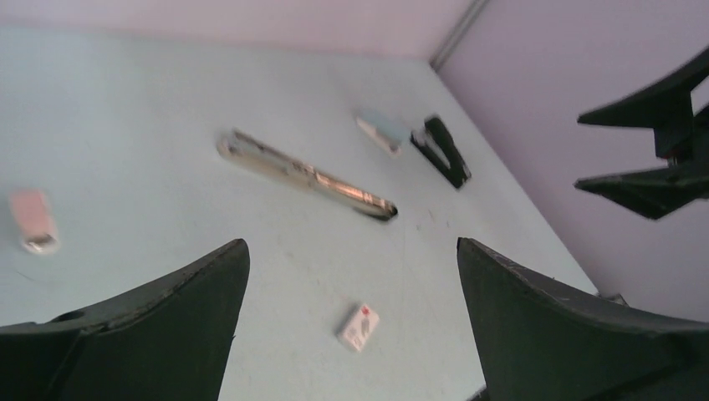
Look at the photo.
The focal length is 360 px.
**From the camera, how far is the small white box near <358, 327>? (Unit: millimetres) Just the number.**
448

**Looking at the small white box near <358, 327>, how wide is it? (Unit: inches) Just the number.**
1.4

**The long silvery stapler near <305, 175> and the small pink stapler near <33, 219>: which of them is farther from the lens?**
long silvery stapler

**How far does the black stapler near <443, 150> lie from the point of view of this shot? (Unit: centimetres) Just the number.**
70.9

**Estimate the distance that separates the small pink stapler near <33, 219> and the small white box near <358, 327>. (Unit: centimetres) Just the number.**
35.9

